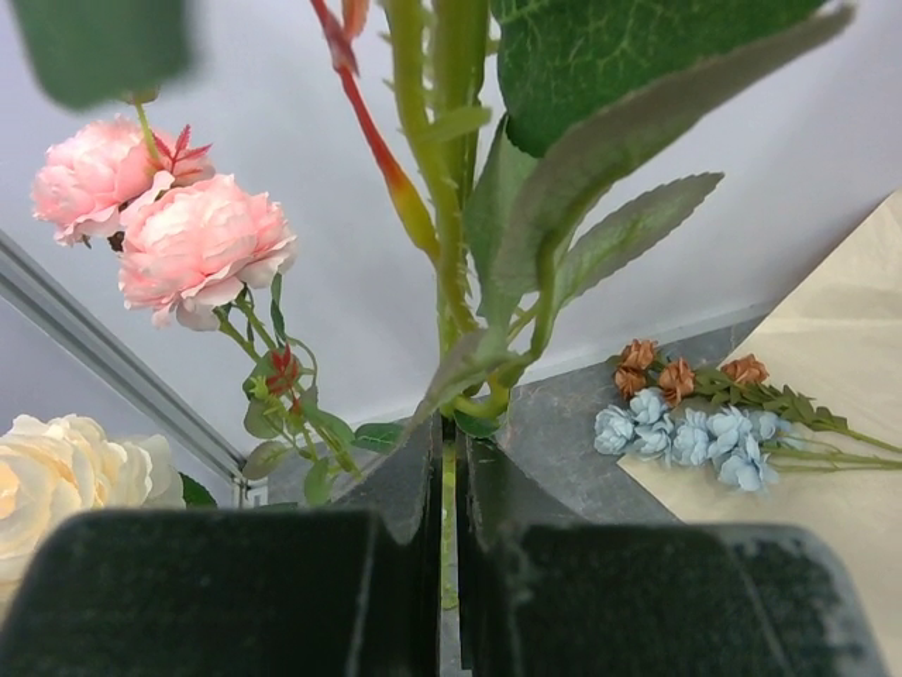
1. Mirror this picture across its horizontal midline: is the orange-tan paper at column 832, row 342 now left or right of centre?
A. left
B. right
B
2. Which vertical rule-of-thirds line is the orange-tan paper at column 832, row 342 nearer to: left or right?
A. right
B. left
A
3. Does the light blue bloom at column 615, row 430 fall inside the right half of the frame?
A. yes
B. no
A
